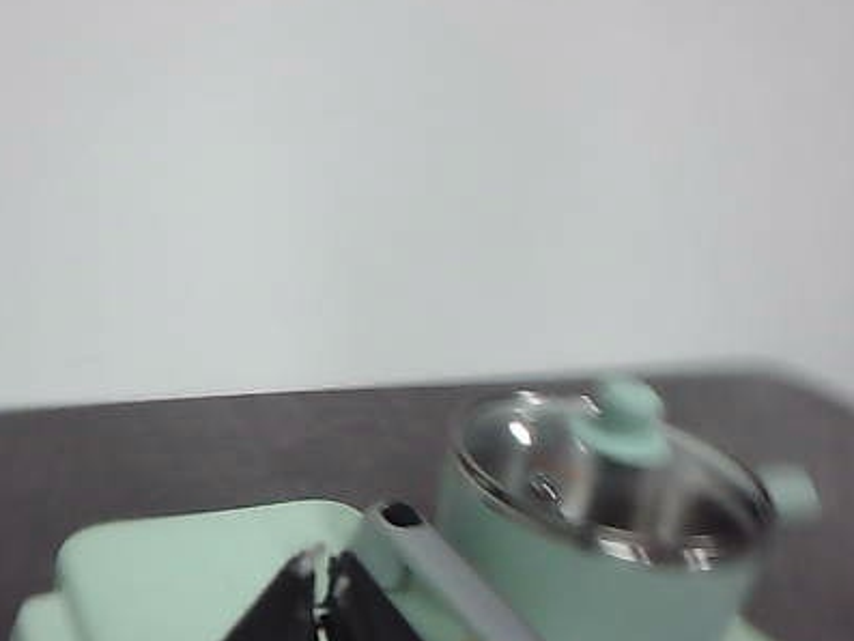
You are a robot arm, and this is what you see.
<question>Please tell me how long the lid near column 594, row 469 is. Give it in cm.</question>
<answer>15.4 centimetres</answer>
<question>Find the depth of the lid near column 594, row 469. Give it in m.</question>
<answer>0.476 metres</answer>
